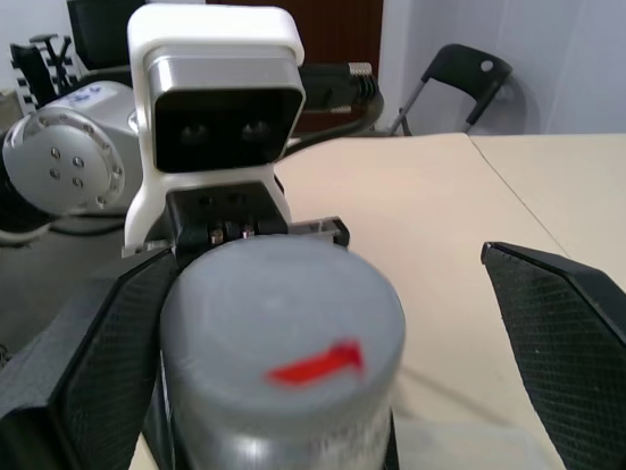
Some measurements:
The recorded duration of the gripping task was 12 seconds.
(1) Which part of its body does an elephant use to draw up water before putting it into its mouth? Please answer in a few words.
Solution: Its long trunk
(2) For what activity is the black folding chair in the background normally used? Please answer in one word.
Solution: Sitting
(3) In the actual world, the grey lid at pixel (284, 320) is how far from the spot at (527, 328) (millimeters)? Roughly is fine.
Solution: 46
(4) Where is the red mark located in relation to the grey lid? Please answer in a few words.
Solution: On top of the grey lid
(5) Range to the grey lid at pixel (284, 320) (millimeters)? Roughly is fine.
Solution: 84
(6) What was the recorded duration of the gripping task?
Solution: The recorded duration of the gripping task was 12 seconds.
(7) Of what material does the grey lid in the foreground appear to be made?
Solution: The grey lid appears to be made of plastic.
